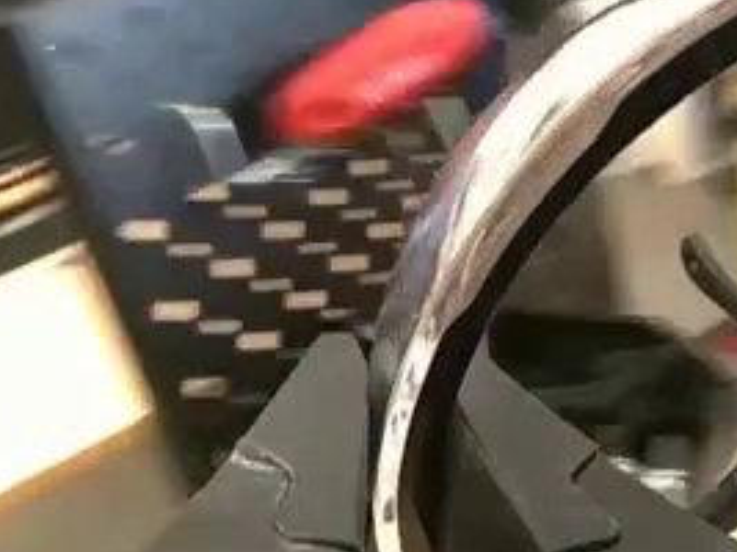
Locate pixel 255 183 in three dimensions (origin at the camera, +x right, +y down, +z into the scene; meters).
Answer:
(-0.034, -0.027, 0.262)

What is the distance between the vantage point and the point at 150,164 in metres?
0.241

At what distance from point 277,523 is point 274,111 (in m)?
0.212

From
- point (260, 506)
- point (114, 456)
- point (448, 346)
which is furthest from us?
point (114, 456)

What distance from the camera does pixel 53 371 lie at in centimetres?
114.5

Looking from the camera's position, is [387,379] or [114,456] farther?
[114,456]

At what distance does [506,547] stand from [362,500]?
0.039 ft

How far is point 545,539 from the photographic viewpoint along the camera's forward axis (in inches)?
2.47

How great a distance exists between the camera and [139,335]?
0.811 feet

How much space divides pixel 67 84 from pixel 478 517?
0.598 feet

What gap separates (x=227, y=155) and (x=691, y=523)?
0.208 meters

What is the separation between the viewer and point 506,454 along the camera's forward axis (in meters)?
0.075

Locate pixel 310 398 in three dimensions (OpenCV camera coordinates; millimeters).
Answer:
(-6, 11, 85)

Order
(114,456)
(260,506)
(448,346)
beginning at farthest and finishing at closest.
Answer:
1. (114,456)
2. (448,346)
3. (260,506)

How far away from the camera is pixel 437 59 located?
0.914 feet

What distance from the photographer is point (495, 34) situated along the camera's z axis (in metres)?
0.318

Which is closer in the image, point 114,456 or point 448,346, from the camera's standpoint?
point 448,346

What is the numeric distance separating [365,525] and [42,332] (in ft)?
4.279

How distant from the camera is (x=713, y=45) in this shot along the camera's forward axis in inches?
3.27

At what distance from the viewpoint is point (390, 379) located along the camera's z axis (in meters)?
0.090

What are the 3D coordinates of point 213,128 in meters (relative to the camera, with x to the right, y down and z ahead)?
(-0.044, -0.042, 0.252)

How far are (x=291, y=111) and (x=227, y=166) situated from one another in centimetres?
2.5
